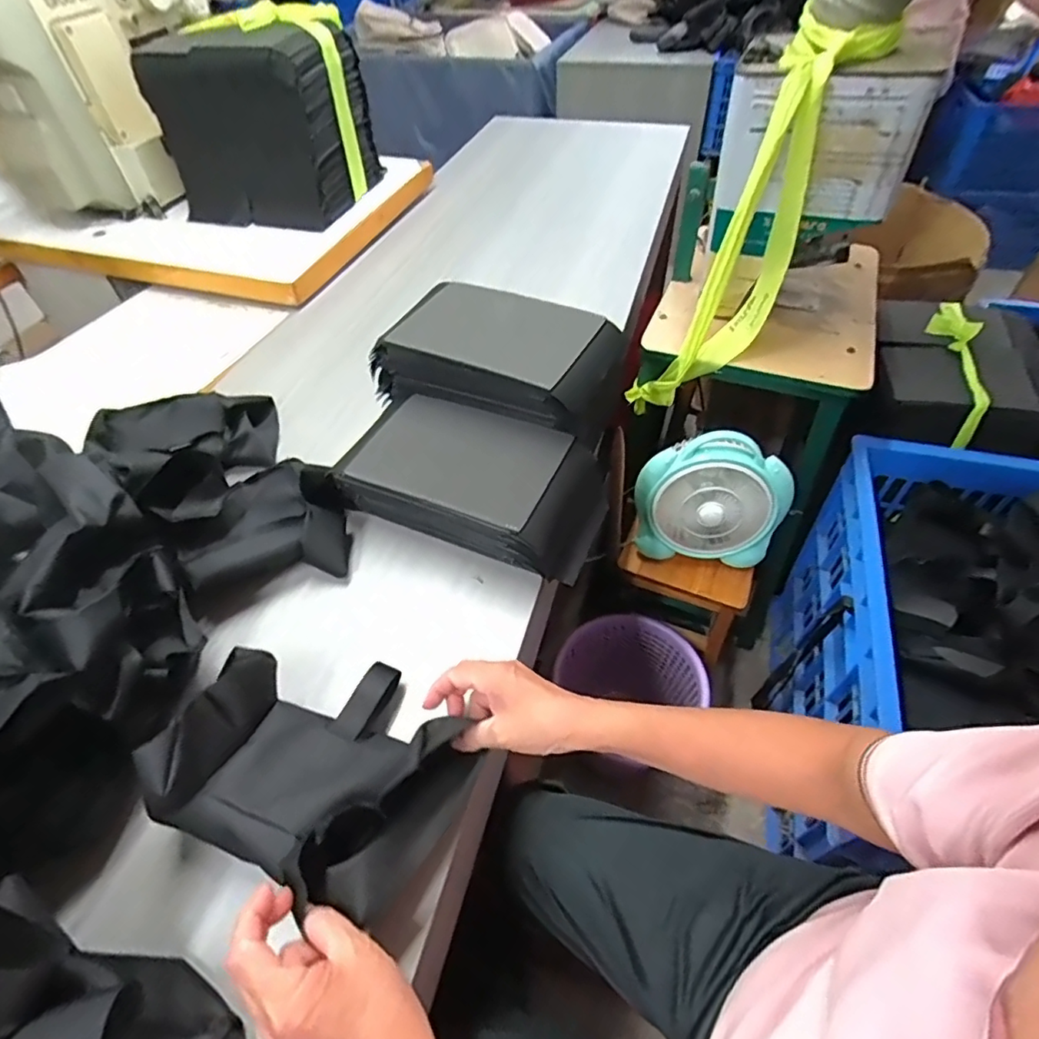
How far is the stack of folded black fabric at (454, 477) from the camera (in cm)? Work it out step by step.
Edges: (356, 444), (599, 532)
True size ≈ 30.6 cm
Size in pixels = √((599 - 356)² + (532 - 444)²) = 258 px
Focal length ≈ 560 px
Distance from the camera = focal length × true size / size in pixels = 560 × 30.6 / 258 = 66.4 cm
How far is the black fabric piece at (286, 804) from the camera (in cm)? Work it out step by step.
Edges: (197, 695), (427, 859)
True size ≈ 22.2 cm
Size in pixels = √((427 - 197)² + (859 - 695)²) = 282 px
Distance from the camera = focal length × true size / size in pixels = 560 × 22.2 / 282 = 44.1 cm
